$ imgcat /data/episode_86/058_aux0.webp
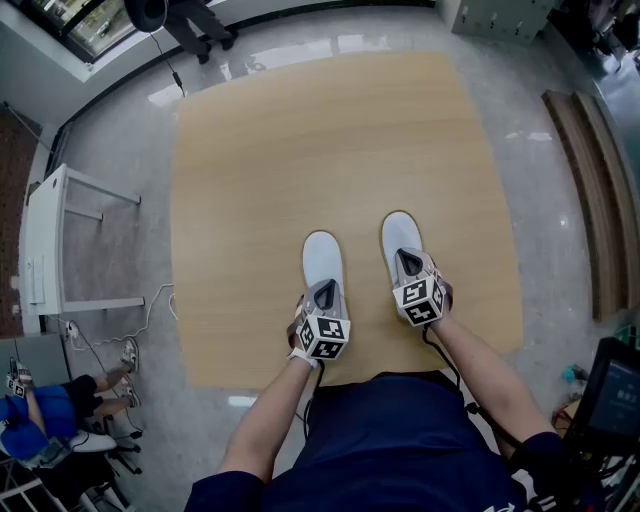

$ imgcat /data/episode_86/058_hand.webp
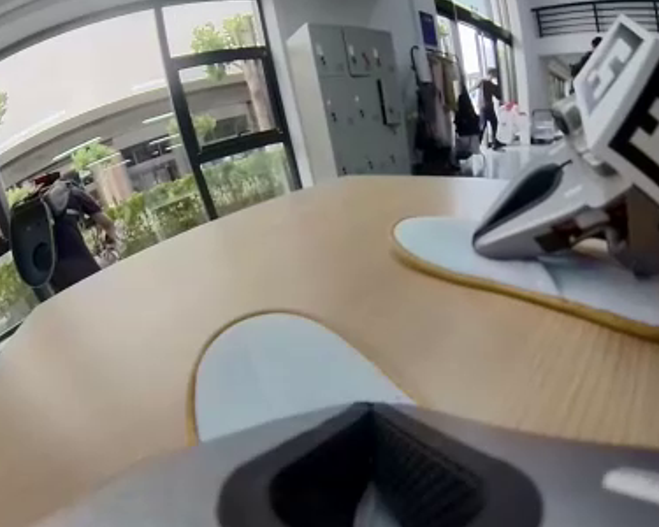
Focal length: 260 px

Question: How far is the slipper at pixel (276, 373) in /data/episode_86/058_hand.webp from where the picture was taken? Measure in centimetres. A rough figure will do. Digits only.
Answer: 14

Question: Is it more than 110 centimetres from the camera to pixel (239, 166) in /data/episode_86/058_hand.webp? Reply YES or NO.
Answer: YES

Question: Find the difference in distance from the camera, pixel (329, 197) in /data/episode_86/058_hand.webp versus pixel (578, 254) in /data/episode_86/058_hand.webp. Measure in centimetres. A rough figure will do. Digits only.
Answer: 42

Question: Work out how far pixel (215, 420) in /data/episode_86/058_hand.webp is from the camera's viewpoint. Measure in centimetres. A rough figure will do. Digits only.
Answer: 12

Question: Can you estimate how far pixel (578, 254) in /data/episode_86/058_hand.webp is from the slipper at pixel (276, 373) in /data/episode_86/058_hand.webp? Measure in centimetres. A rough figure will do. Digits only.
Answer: 26

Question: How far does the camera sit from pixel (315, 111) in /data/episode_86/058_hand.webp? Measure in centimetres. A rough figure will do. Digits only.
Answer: 197

